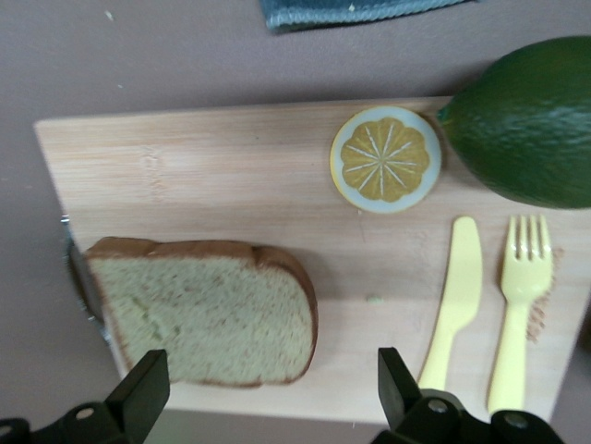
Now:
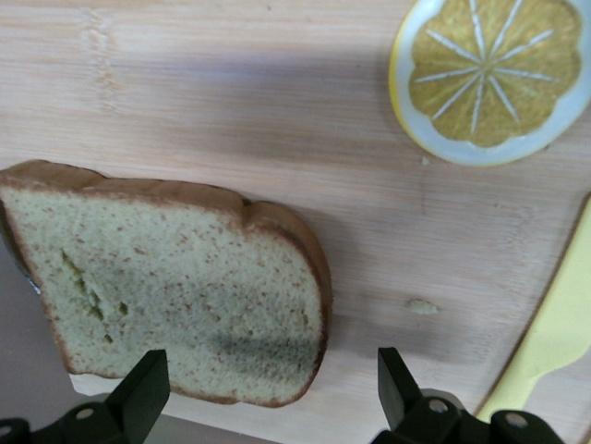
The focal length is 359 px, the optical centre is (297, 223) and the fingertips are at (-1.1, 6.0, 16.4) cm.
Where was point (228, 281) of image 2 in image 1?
[248, 301]
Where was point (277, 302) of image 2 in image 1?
[282, 309]
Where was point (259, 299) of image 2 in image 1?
[270, 309]
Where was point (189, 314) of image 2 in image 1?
[224, 326]
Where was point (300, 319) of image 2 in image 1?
[298, 319]
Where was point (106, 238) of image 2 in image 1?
[165, 283]
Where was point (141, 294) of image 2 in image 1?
[190, 318]
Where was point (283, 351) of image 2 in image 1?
[289, 342]
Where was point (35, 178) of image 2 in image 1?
[116, 251]
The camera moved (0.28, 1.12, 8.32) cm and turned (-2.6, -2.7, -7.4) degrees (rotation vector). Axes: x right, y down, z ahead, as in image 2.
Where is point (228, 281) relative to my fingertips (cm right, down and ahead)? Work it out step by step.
Match in image 1: (248, 301)
Lens distortion: small
Without the rotation = (248, 301) rotated by (2.6, 2.7, 7.4) degrees = (257, 278)
Disparity in x = 257 - 228 = 29 px
Pixels from centre = 257 - 297 = -40 px
Depth = (focal length · move right - pixels from centre · move ahead) / disparity = (359 · 0.28 - (-40) · 8.32) / 29 = (100.52 - (-332.8)) / 29 = 433.32 / 29 = 14.9 cm
Right of the camera = (x - centre x) · depth / focal length = (228 - 297) · 14.9 / 359 = -2.9 cm
Down from the camera = (y - centre y) · depth / focal length = (281 - 223) · 14.9 / 359 = 2.4 cm
From the fingertips = (right, down, depth) - fingertips = (-2.9, 2.4, 14.9) - (-1.1, 6.0, 16.4) = (-1.8, -3.6, -1.5) cm
Between the fingers? no
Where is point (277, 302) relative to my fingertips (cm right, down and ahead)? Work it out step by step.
Match in image 1: (282, 309)
Lens distortion: small
Without the rotation = (282, 309) rotated by (2.6, 2.7, 7.4) degrees = (289, 290)
Disparity in x = 289 - 277 = 12 px
Pixels from centre = 289 - 297 = -8 px
Depth = (focal length · move right - pixels from centre · move ahead) / disparity = (359 · 0.28 - (-8) · 8.32) / 12 = (100.52 - (-66.56)) / 12 = 167.08 / 12 = 13.9 cm
Right of the camera = (x - centre x) · depth / focal length = (277 - 297) · 13.9 / 359 = -0.8 cm
Down from the camera = (y - centre y) · depth / focal length = (302 - 223) · 13.9 / 359 = 3.1 cm
From the fingertips = (right, down, depth) - fingertips = (-0.8, 3.1, 13.9) - (-1.1, 6.0, 16.4) = (0.3, -2.9, -2.5) cm
Between the fingers? no
